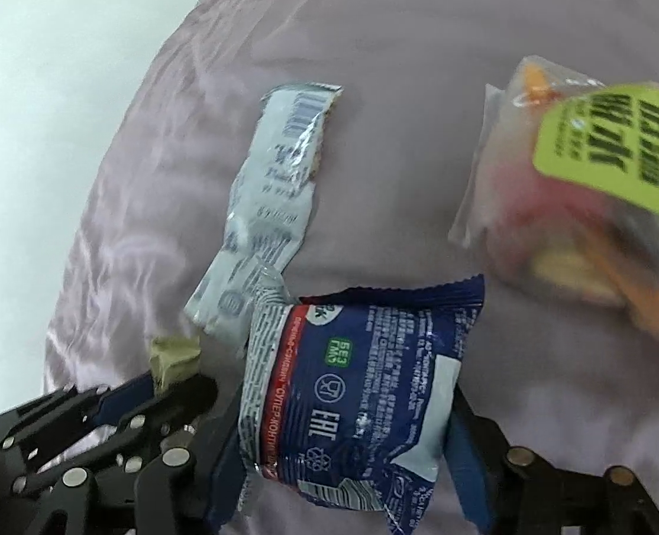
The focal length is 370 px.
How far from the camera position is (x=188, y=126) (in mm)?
267

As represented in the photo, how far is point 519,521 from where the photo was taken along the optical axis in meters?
0.05

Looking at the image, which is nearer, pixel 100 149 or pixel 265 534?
pixel 265 534

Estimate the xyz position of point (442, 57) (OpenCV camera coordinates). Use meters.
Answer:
(0.054, -0.106, 0.155)

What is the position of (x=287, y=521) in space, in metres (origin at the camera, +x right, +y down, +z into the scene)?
(-0.019, 0.107, 0.127)

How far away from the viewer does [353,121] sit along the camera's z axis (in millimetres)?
172

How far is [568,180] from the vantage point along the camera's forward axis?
61mm

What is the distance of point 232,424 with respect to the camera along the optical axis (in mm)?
87

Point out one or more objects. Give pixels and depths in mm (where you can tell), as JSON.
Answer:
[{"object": "blue packet", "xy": [358, 398], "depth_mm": 85}, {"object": "clear mixed-snack bag", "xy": [624, 215]}]

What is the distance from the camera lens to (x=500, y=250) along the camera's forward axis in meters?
0.10

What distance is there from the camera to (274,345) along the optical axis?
0.10 m

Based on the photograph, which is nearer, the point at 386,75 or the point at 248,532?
the point at 248,532

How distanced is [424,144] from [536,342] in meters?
0.09

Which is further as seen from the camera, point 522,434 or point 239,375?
point 239,375

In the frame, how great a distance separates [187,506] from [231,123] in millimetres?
227

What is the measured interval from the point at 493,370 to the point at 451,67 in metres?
0.14

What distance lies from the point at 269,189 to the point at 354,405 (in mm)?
118

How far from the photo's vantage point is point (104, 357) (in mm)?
241
